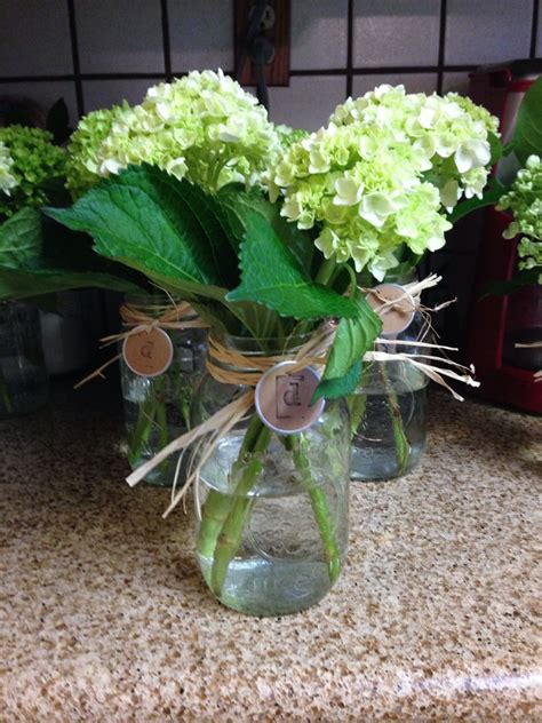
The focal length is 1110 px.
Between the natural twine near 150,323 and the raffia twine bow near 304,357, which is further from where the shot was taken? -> the natural twine
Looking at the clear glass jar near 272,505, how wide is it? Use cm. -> roughly 10.0 centimetres
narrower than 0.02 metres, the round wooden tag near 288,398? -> no
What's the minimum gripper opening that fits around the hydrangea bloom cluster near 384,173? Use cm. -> roughly 12.8 centimetres
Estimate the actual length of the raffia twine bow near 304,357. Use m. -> roughly 0.224 metres
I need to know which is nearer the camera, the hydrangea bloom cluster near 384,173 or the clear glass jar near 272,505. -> the hydrangea bloom cluster
